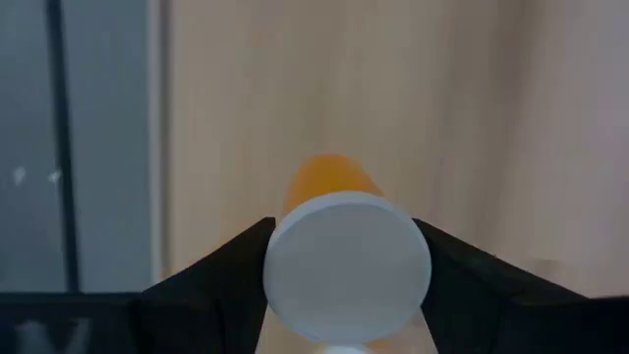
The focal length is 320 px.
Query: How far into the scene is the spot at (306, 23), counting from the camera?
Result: It's 8.5 inches away.
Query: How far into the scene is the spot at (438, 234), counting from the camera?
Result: It's 3.6 inches away.
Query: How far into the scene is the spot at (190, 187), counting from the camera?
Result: It's 9.7 inches away.
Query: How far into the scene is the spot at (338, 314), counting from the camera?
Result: It's 3.3 inches away.
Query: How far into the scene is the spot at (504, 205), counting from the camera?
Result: It's 10.0 inches away.
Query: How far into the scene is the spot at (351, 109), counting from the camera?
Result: It's 8.7 inches away.
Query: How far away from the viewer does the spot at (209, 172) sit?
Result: Around 9.6 inches.
